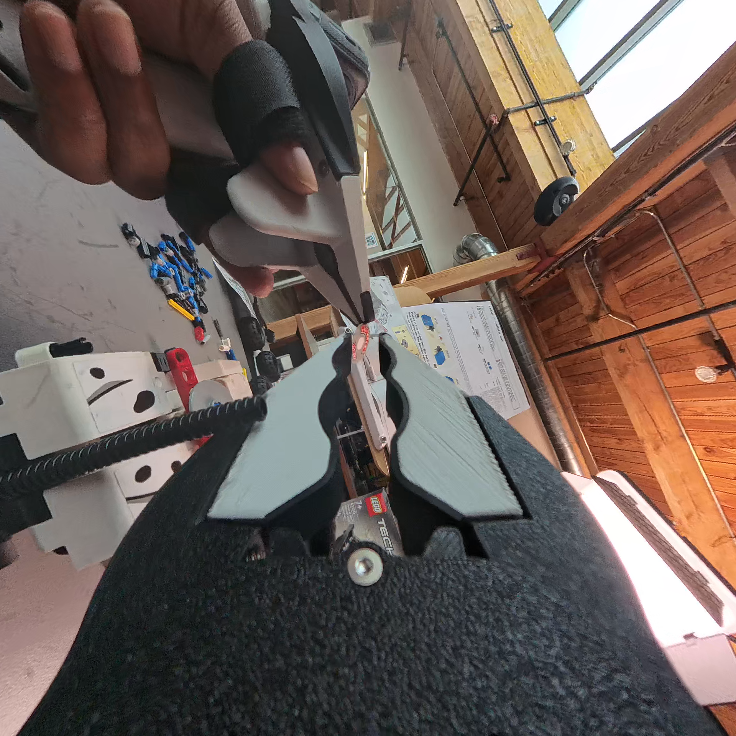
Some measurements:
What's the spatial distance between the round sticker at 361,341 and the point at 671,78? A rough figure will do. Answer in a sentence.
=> Measured in 3D, the distance from the round sticker at 361,341 to the point at 671,78 is 4.4 m.
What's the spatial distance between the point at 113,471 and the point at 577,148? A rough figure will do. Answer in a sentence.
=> Measured in 3D, the distance from the point at 113,471 to the point at 577,148 is 4.4 m.
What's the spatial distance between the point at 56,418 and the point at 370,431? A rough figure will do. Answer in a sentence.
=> Measured in 3D, the distance from the point at 56,418 to the point at 370,431 is 0.4 m.
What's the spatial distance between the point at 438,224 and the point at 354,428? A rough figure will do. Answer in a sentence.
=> Measured in 3D, the distance from the point at 438,224 to the point at 354,428 is 3.5 m.
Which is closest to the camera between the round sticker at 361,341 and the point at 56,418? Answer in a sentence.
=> Of the round sticker at 361,341 and the point at 56,418, the camera is closer to the point at 56,418.
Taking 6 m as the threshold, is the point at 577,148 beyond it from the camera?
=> no
